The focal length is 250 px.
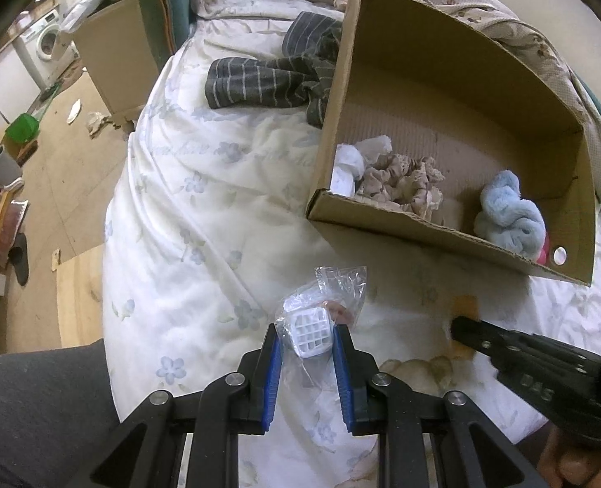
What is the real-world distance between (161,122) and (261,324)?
23.4cm

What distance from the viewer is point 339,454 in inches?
4.90

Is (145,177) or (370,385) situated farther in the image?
(145,177)

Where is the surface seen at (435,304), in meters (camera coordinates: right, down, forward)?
(0.110, 0.048, 0.182)

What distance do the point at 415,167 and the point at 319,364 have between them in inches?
6.64

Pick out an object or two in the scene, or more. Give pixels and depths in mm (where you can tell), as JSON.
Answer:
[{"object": "dark striped garment", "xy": [269, 82], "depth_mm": 229}, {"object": "wooden floor", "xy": [62, 189]}, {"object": "white floral quilt", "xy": [210, 214], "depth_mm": 189}, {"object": "clear plastic bag", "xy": [343, 285]}, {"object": "white cloth", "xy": [347, 165], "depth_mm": 173}, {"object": "blue fluffy cloth", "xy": [508, 219], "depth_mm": 157}]

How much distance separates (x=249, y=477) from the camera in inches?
4.66

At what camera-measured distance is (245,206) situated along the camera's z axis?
192 mm

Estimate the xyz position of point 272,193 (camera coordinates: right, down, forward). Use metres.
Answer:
(-0.022, -0.040, 0.197)

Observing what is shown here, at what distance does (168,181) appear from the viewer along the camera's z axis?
19.7cm

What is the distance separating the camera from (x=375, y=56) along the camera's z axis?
0.190 meters

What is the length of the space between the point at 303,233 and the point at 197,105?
0.193 metres

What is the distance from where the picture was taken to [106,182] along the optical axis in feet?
2.394

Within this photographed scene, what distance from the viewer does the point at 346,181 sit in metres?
0.174

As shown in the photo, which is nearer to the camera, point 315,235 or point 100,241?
point 315,235

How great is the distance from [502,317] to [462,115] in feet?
0.718

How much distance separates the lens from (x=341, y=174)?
173 millimetres

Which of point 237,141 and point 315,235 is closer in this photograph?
point 315,235
